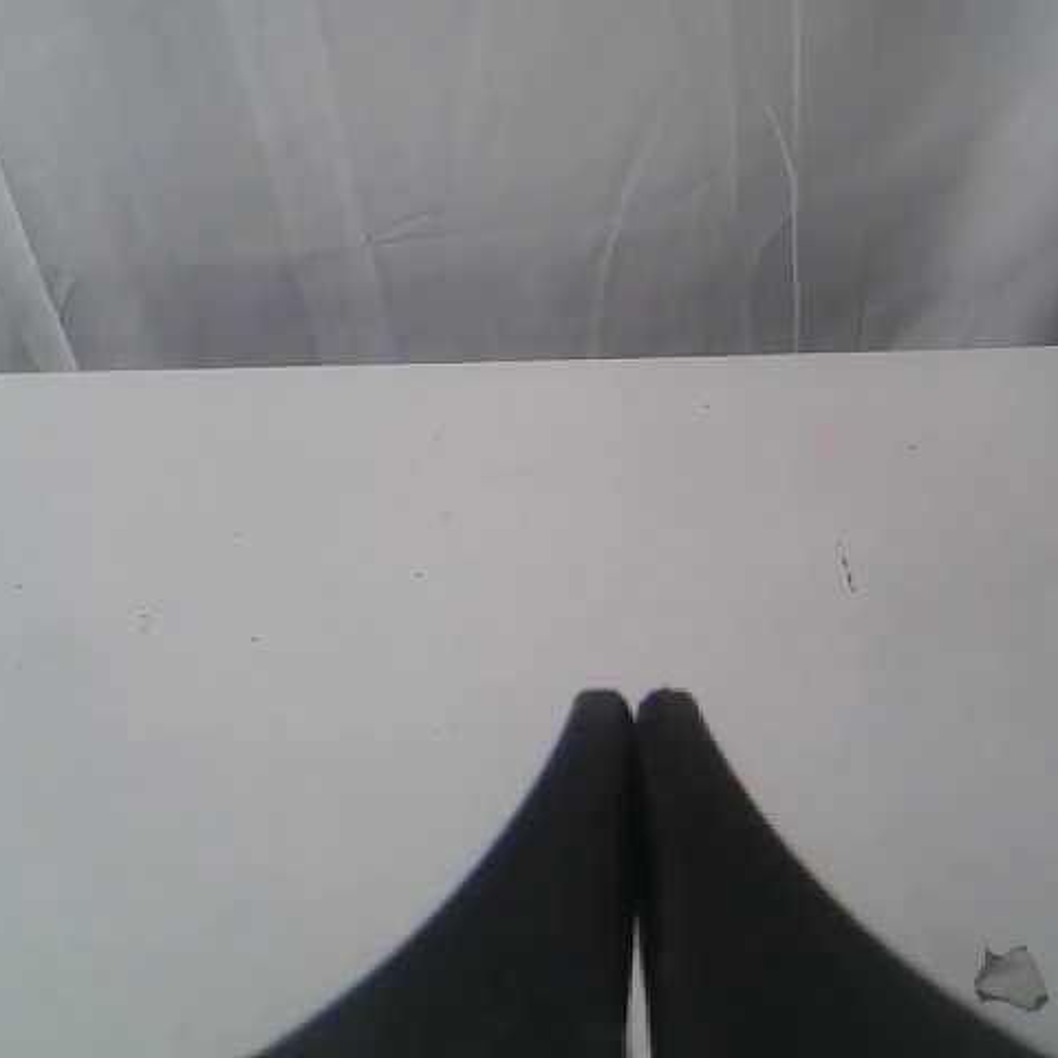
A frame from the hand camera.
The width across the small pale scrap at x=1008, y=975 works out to 20 mm.
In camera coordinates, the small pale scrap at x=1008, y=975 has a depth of 333 mm.
